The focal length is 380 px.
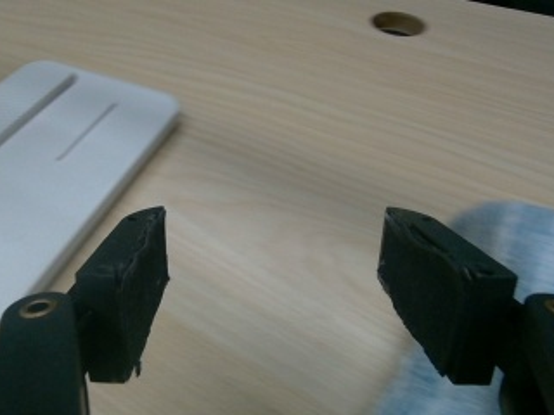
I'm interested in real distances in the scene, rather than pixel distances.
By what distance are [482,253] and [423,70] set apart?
0.27m

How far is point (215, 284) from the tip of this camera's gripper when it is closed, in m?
0.07

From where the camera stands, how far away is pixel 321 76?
28.9 cm

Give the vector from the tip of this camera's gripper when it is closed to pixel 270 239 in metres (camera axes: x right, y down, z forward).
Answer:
(-0.001, 0.010, 0.078)

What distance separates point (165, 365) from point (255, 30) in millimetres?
288

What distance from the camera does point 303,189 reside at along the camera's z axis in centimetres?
21.4

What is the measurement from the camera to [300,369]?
15.2 cm

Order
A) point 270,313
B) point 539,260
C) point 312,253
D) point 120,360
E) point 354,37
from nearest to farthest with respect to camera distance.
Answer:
1. point 120,360
2. point 539,260
3. point 270,313
4. point 312,253
5. point 354,37

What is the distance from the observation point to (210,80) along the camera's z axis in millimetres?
278

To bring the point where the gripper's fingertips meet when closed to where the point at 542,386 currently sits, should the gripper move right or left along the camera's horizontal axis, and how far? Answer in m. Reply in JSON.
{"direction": "right", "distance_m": 0.039}

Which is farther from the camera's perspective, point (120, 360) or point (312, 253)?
point (312, 253)

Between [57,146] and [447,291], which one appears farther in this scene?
[57,146]

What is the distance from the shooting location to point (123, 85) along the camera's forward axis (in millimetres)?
242

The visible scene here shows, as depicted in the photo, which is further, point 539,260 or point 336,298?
point 336,298

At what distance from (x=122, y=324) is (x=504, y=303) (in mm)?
67

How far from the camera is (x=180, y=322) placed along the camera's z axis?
0.525ft

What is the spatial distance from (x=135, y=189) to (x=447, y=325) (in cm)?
17.6

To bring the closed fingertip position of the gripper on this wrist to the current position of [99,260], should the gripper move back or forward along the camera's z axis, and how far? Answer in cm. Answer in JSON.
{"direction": "back", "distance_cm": 4.5}

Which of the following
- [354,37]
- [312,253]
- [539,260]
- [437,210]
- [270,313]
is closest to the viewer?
[539,260]

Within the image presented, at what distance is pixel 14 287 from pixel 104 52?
221mm

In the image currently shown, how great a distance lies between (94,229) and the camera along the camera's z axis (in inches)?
7.34

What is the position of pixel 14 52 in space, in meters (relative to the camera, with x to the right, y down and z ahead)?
(-0.218, -0.129, 0.290)

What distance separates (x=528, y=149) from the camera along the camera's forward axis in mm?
248

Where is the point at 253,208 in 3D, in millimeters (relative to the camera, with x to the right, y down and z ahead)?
(-13, 0, 203)

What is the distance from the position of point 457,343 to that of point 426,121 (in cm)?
21.7

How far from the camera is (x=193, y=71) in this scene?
11.21 inches

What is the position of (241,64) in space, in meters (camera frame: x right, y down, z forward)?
(-0.028, -0.112, 0.294)
